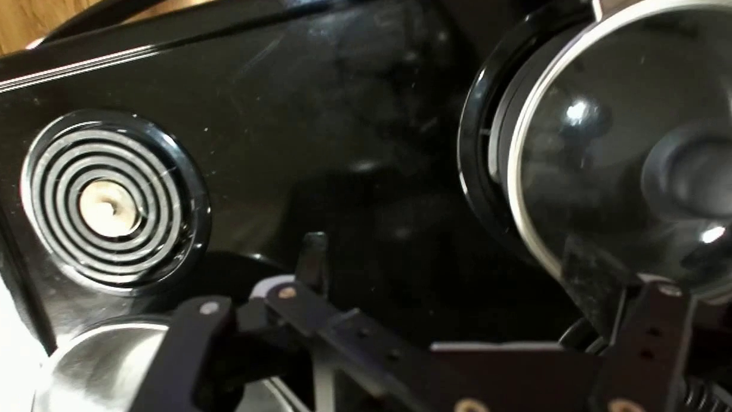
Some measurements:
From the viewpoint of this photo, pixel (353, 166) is 39 cm away.
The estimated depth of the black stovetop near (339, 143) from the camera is 39 cm.
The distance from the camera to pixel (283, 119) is 39 cm.
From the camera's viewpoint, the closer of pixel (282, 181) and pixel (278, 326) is pixel (278, 326).
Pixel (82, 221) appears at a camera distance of 42 cm.
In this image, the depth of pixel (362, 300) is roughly 43 cm.
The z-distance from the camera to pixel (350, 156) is 39 cm.
